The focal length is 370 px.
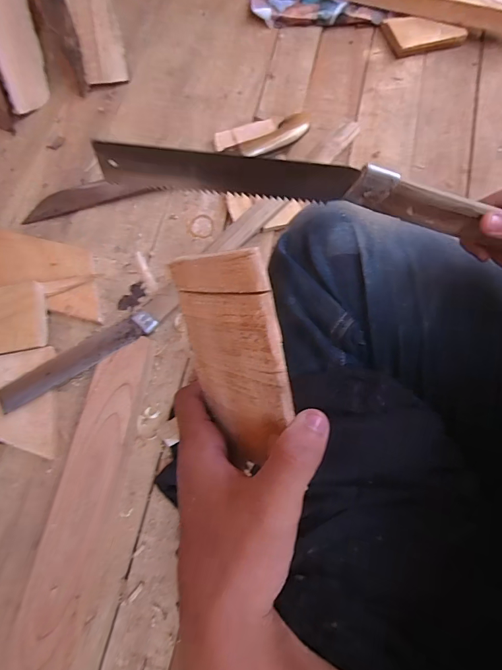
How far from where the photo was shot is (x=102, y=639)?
0.386 meters

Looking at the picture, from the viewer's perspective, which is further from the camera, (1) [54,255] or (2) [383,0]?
(2) [383,0]

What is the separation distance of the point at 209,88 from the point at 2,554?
70.8 centimetres

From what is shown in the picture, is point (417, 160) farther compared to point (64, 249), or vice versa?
point (417, 160)

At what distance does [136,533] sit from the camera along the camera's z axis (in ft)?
1.405

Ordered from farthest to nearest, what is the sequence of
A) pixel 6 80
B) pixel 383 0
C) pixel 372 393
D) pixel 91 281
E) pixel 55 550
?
pixel 383 0
pixel 6 80
pixel 91 281
pixel 55 550
pixel 372 393

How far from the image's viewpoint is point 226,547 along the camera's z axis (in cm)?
16.0

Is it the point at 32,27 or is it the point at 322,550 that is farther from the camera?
the point at 32,27

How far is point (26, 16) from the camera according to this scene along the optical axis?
1.807ft

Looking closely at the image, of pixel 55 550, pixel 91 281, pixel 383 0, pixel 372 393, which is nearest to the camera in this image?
pixel 372 393

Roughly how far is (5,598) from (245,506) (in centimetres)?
40.7

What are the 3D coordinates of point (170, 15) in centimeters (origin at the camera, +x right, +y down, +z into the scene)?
(-14.0, -55.2, 65.5)

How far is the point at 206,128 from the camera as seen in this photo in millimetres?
592

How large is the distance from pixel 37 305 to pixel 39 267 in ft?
0.189

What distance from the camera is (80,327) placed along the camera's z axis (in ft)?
1.630

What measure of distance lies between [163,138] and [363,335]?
462 mm

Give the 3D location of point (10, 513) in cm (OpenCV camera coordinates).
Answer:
(-27.8, 20.7, 42.4)

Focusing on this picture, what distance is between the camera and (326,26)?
2.132 feet

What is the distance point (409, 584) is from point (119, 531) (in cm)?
30.8

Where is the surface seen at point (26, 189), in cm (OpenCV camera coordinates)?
(-33.6, -21.7, 55.8)

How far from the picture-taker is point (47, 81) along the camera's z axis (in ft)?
1.964

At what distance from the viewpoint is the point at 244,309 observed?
0.162 meters

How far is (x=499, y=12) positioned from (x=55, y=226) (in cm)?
74.5
